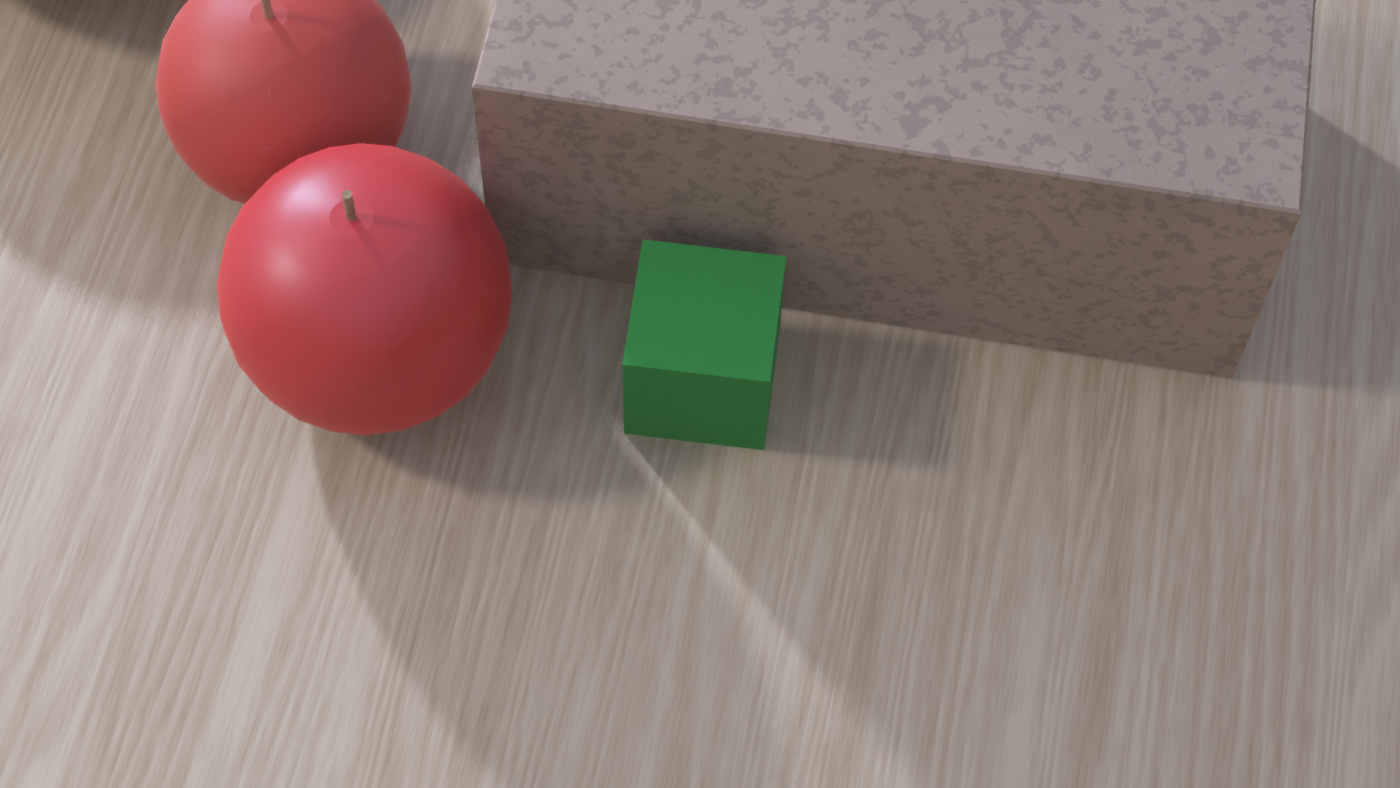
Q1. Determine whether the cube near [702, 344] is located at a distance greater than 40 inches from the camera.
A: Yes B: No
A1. B

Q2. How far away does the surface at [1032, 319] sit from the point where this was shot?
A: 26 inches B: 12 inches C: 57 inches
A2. A

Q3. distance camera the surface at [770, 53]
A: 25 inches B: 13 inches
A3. A

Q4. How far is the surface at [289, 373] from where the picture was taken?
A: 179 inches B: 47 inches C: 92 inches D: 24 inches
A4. D

